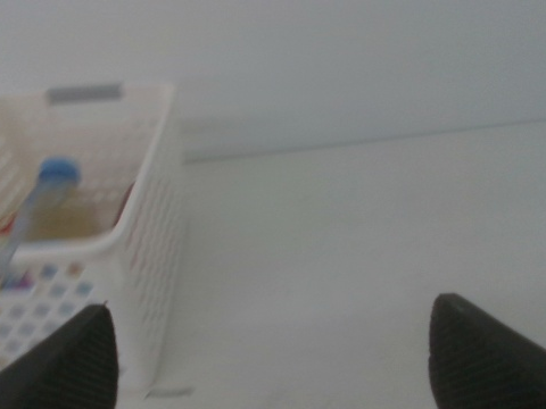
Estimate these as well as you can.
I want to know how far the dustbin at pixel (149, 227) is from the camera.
around 36.1 centimeters
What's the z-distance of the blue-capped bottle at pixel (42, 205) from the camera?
around 45.0 centimeters
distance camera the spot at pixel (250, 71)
around 59.7 centimeters
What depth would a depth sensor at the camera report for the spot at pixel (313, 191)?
around 58.0 centimeters
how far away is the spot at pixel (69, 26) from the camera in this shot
around 54.8 centimeters
